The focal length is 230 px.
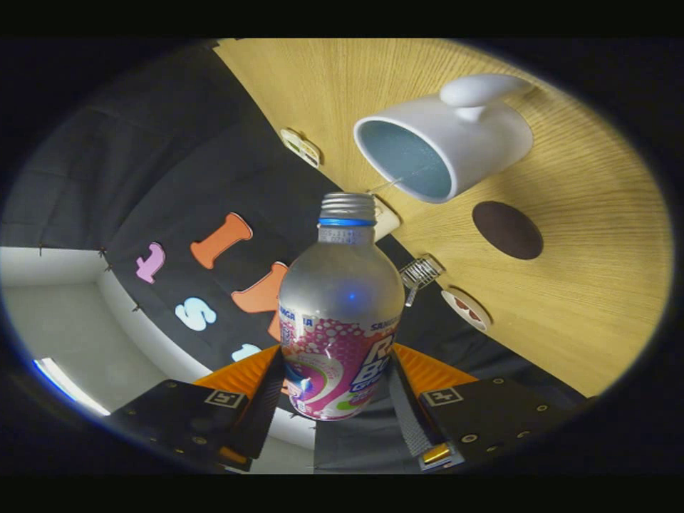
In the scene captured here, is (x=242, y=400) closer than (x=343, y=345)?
Yes

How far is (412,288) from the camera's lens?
1.891 ft

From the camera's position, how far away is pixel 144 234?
27.85 inches

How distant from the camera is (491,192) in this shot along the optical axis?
0.182 m

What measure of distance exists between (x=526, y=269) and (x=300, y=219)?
2.280 feet

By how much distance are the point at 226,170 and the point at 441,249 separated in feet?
2.424

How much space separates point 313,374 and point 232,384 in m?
0.042

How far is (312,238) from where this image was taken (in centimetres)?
80.6

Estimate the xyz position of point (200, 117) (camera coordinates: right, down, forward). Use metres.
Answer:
(-0.483, -0.577, 0.561)

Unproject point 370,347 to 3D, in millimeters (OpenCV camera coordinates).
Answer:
(14, 48, 101)

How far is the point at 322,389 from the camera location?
106mm

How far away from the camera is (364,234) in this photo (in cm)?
10.7

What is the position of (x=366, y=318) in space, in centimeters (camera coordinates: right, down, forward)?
(1.1, 3.0, 9.5)

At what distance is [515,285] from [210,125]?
100.6 cm

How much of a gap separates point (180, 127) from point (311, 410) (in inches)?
36.60

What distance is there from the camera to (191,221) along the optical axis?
731mm

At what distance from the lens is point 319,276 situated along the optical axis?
3.87 inches

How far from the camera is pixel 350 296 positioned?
0.094 meters

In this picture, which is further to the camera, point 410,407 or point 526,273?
point 526,273

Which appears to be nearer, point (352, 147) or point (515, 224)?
point (515, 224)

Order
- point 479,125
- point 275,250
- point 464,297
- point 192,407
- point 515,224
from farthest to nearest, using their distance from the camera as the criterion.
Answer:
1. point 275,250
2. point 464,297
3. point 515,224
4. point 479,125
5. point 192,407

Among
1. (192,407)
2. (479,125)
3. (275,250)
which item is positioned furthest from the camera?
(275,250)

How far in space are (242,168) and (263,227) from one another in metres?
0.259
